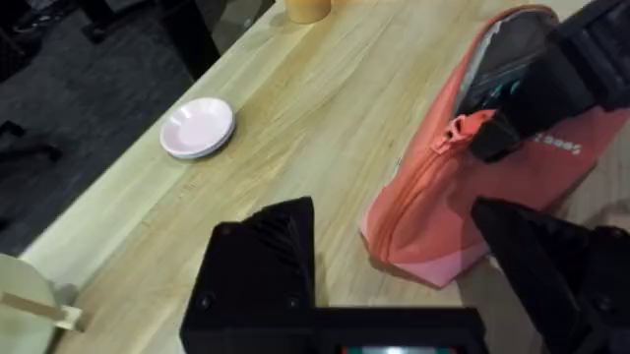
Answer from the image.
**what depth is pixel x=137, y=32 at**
The estimated depth of pixel x=137, y=32 from the camera is 231.5 centimeters.

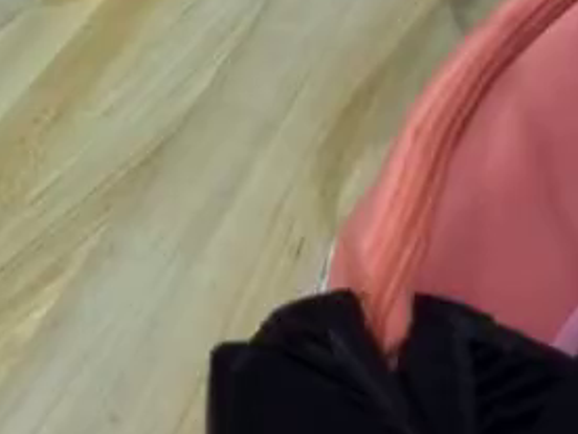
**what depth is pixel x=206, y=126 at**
The estimated depth of pixel x=206, y=126 from the camera is 36.6 centimeters.

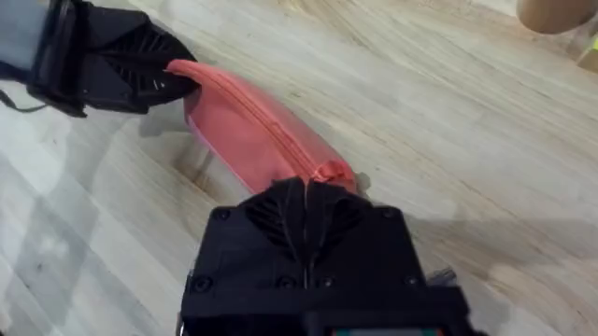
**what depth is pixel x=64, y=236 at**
The estimated depth of pixel x=64, y=236 from the camera is 42.0 centimeters.

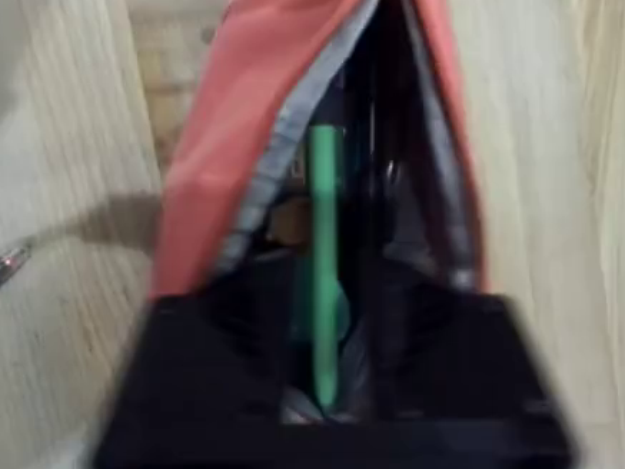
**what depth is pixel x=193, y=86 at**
The estimated depth of pixel x=193, y=86 from the camera is 24.5 centimeters.

